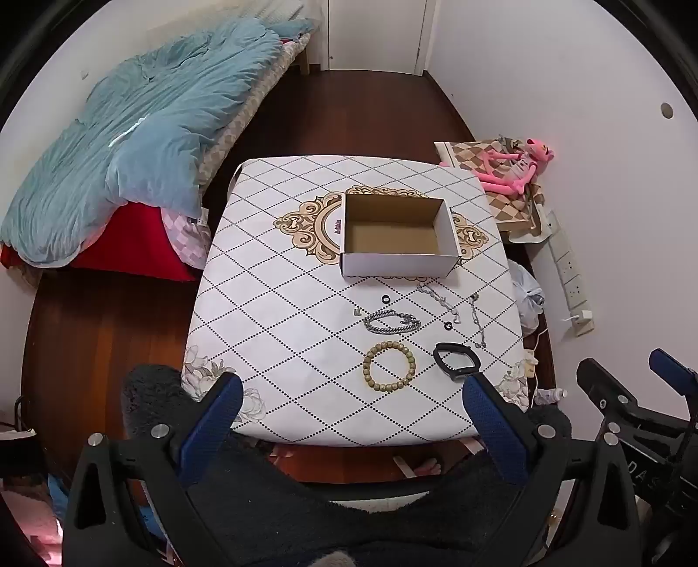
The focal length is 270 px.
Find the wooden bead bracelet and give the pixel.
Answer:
(388, 365)

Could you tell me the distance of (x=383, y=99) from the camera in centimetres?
150.7

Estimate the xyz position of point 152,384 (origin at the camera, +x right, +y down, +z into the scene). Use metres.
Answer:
(-0.294, 0.130, 0.299)

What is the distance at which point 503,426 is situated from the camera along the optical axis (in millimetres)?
73

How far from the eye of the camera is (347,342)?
387 mm

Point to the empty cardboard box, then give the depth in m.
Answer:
(399, 266), 0.398 m

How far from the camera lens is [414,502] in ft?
0.969

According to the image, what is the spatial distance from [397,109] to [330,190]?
1431 mm

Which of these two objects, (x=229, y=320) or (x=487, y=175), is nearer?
(x=229, y=320)

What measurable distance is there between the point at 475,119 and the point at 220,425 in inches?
66.36

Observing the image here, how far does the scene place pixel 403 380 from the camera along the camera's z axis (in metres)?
0.359

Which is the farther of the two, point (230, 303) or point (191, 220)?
point (191, 220)

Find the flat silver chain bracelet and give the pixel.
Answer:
(391, 322)

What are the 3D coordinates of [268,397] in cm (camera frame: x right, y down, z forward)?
(-11.6, 14.3, 34.9)

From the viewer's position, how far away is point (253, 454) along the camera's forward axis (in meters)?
0.295

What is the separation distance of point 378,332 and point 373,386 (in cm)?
8.0

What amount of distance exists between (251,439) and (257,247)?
12.55 inches

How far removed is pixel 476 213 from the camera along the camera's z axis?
0.501 metres

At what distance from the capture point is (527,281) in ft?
2.475

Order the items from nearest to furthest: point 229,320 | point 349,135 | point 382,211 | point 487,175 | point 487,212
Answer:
point 229,320, point 382,211, point 487,212, point 487,175, point 349,135
